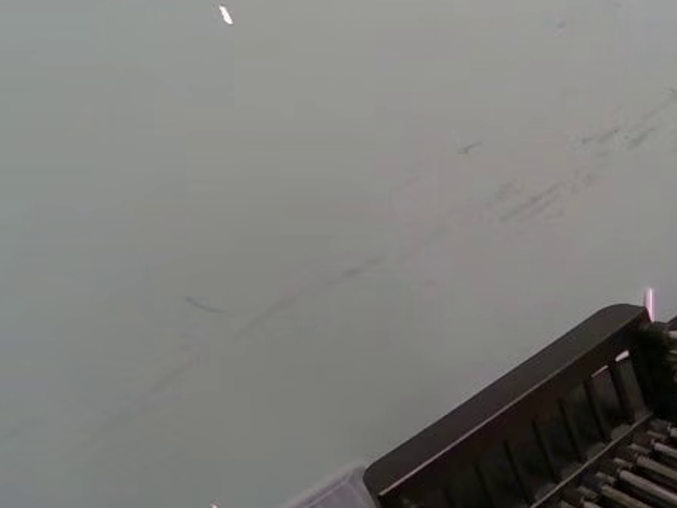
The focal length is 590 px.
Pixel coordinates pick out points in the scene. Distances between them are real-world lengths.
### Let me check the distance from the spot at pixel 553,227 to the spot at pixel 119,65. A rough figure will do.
34 cm

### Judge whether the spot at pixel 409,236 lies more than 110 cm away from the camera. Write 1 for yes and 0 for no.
0

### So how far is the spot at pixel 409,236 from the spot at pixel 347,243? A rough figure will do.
5 cm

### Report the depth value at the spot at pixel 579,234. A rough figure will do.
48 cm

